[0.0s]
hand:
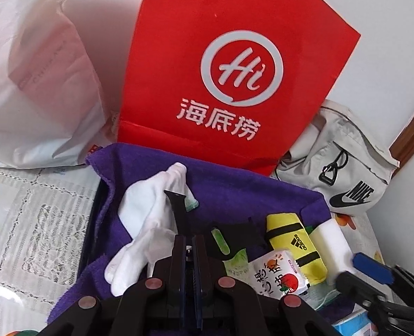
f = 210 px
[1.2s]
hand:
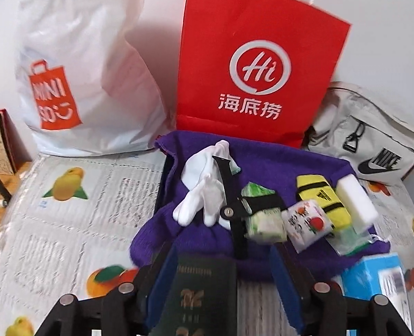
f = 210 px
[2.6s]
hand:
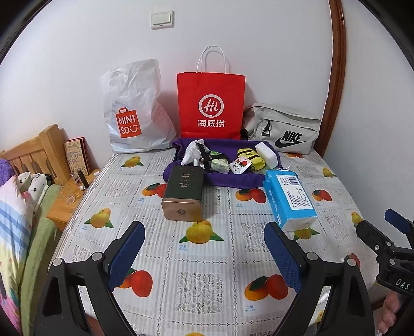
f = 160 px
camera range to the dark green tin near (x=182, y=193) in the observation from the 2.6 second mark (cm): 32.0
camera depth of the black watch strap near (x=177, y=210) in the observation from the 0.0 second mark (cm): 18.5
